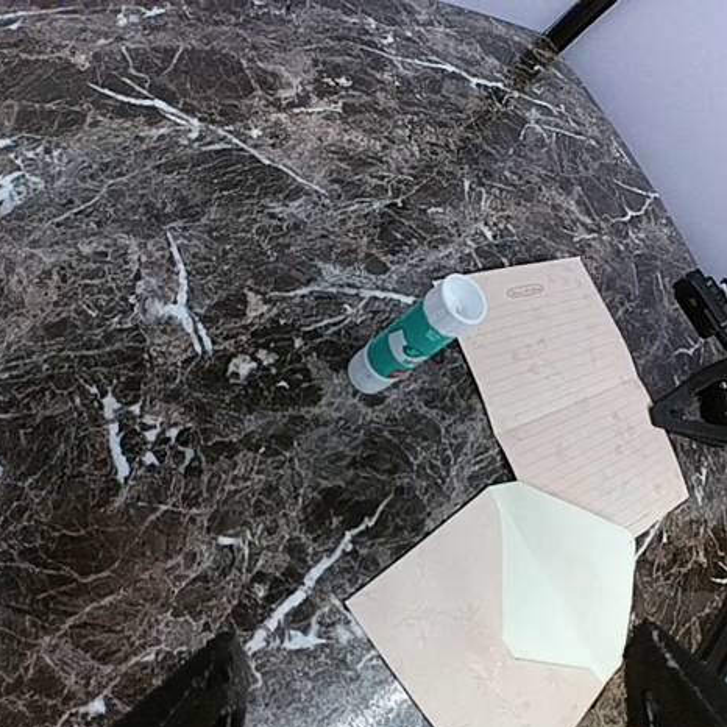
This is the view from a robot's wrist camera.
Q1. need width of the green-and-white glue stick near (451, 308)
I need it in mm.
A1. Around 21mm

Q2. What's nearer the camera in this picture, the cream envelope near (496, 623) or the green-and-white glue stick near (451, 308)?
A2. The green-and-white glue stick

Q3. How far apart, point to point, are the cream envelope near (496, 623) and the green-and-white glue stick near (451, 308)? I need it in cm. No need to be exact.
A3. Around 18cm

